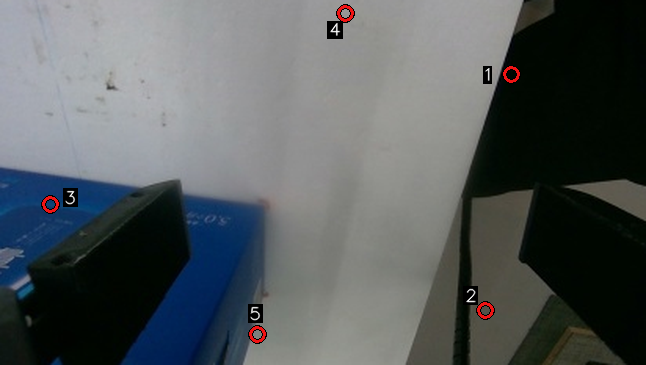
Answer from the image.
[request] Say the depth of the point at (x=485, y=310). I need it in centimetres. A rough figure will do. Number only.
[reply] 113
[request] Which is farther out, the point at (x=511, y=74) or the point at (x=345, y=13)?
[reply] point at (x=511, y=74)
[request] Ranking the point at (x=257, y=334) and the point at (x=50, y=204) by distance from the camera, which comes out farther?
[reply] point at (x=257, y=334)
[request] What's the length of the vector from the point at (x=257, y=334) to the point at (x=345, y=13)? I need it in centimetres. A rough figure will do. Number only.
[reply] 29
